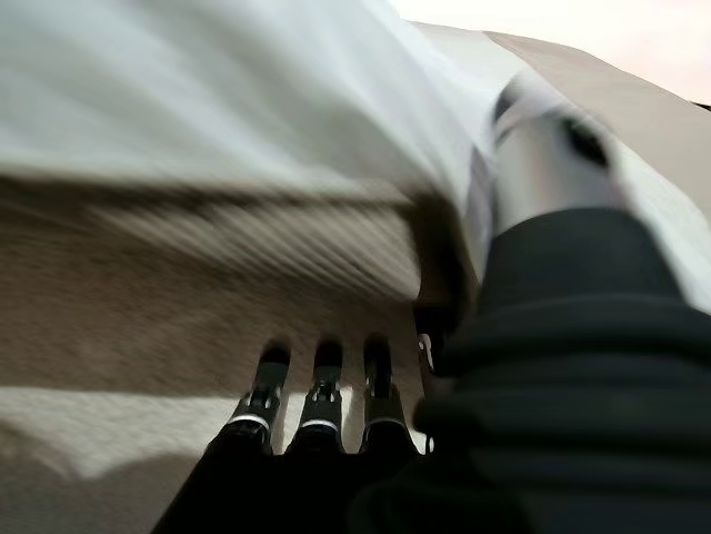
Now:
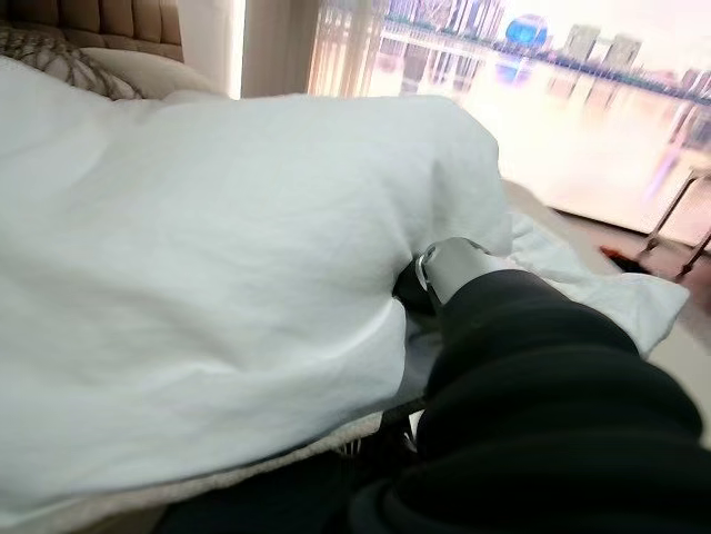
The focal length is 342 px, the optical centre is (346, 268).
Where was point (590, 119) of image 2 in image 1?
out of view
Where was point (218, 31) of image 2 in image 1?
out of view
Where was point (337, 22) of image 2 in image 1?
out of view
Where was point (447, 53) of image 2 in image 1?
out of view
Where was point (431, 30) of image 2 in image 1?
out of view
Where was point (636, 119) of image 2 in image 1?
out of view
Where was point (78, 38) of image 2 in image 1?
out of view
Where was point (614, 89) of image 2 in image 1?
out of view
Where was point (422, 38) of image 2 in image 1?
out of view
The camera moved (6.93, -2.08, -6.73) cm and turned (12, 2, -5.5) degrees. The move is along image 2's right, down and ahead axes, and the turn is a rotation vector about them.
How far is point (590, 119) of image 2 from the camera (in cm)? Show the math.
In image 1: out of view, so can't triangulate
Depth by eye ≈ 273.1 cm
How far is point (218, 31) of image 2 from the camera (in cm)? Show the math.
In image 1: out of view, so can't triangulate
Depth by eye ≈ 233.8 cm
